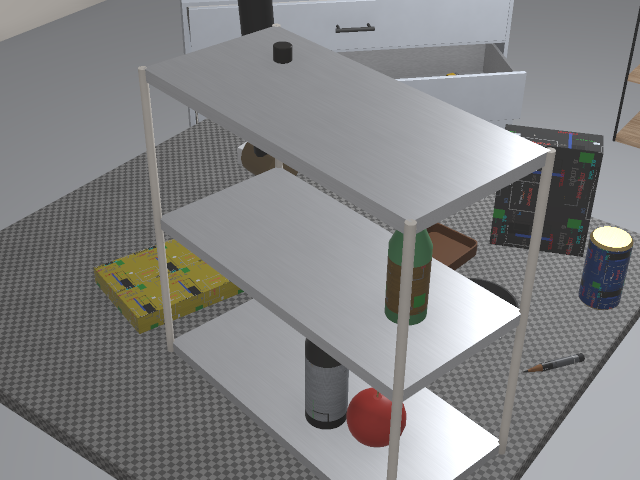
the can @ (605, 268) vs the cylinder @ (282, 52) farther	The can
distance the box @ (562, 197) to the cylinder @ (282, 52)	63 cm
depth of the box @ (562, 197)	160 cm
